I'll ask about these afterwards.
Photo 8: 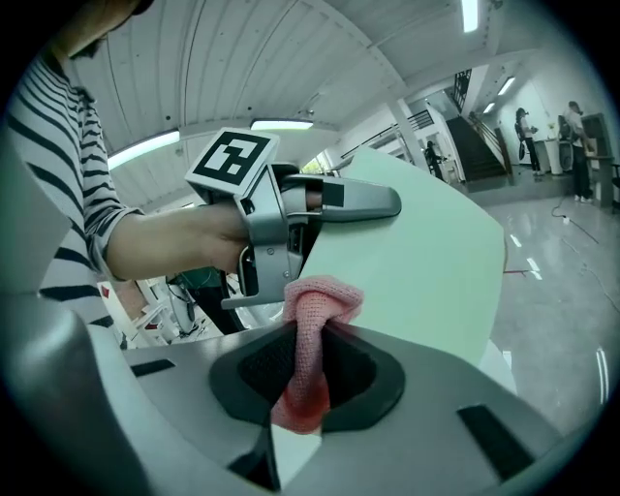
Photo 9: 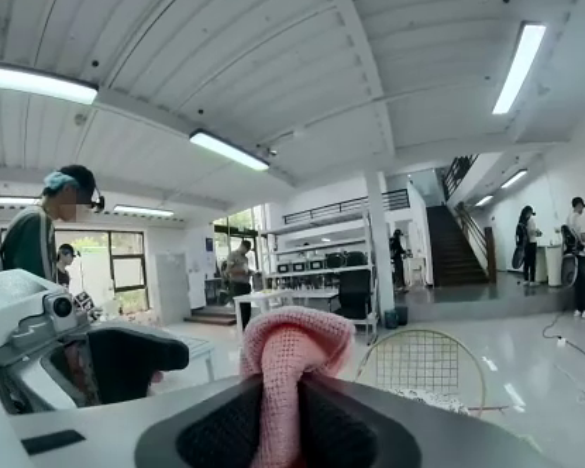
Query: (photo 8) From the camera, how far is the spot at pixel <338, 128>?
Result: 306.0 centimetres, roughly.
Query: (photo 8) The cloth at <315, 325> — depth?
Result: The cloth at <315, 325> sits about 9.4 centimetres away.
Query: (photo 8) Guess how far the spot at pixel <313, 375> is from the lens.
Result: That's 8.8 centimetres.
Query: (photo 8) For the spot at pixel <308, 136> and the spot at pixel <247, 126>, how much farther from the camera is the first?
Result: Depth difference is 126.0 centimetres.
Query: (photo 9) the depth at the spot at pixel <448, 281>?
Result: Around 444.7 centimetres.
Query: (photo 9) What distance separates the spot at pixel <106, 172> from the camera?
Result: Approximately 266.2 centimetres.
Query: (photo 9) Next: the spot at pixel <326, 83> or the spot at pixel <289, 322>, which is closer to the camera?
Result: That's the spot at pixel <289, 322>.
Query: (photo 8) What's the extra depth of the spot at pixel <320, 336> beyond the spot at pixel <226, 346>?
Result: The gap is 3.3 centimetres.
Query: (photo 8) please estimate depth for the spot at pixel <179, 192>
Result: Looks like 257.8 centimetres.
